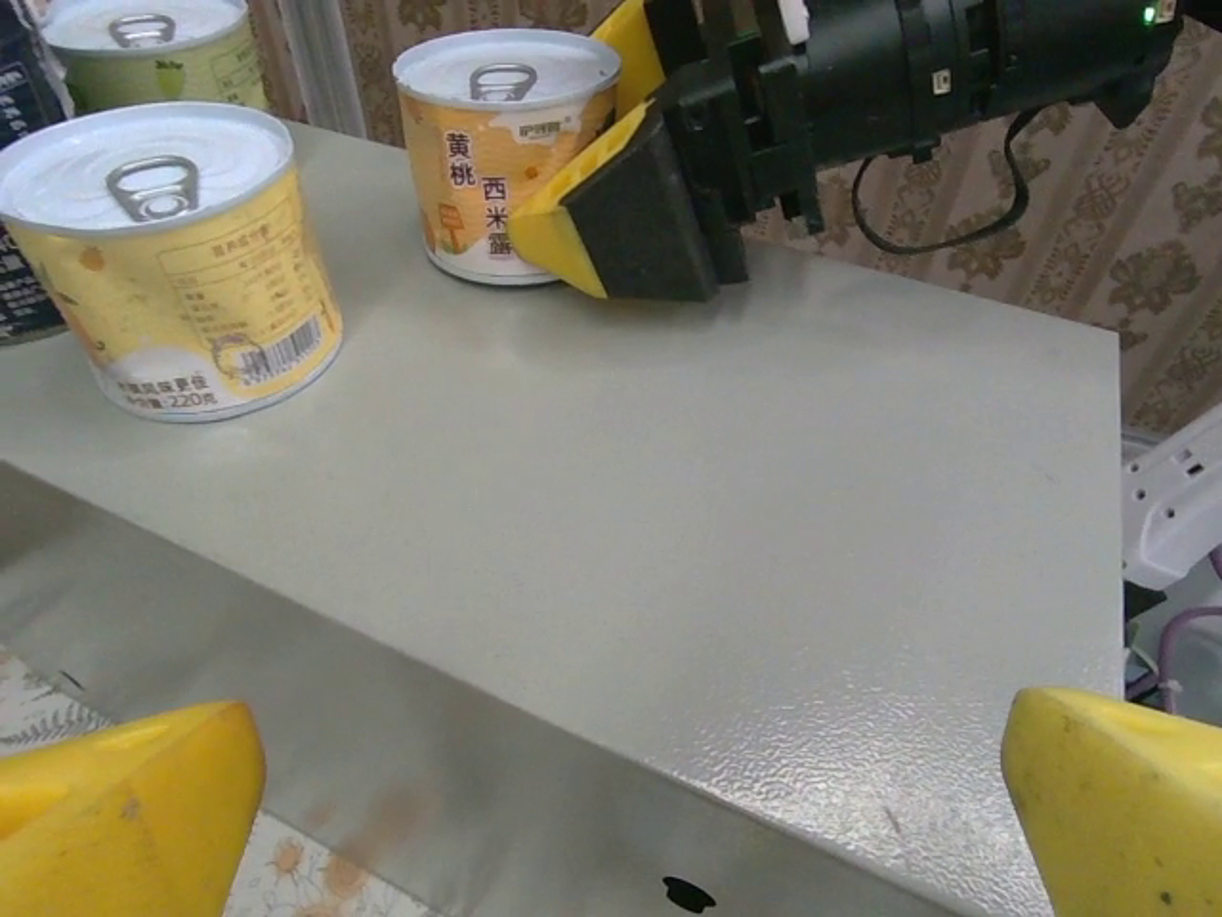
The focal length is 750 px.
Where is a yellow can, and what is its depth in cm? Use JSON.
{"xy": [159, 220], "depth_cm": 17.7}
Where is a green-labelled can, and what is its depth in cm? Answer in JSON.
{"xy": [128, 52], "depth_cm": 25.1}
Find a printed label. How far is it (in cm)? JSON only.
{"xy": [205, 316], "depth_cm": 19.9}
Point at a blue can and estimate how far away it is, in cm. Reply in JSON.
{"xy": [31, 106], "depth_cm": 21.1}
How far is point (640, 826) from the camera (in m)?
0.17
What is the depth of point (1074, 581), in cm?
18.4
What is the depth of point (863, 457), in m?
0.21
